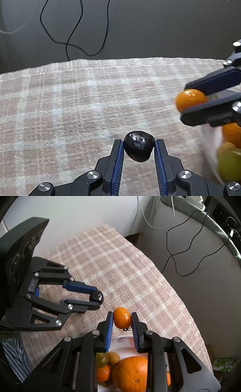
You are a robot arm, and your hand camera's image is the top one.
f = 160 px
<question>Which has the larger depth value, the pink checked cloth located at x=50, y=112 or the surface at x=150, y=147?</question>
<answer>Looks like the pink checked cloth located at x=50, y=112.</answer>
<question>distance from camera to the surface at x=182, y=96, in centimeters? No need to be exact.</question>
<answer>12 cm from the camera.</answer>
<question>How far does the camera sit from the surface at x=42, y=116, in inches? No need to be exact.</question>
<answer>Roughly 7 in from the viewpoint.</answer>
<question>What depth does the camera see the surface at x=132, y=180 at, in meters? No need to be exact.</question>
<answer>That's 0.14 m.</answer>
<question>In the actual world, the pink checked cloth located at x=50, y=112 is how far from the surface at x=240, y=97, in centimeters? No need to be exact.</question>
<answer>It's about 19 cm.</answer>
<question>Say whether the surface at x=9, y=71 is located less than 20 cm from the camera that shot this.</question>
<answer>No.</answer>
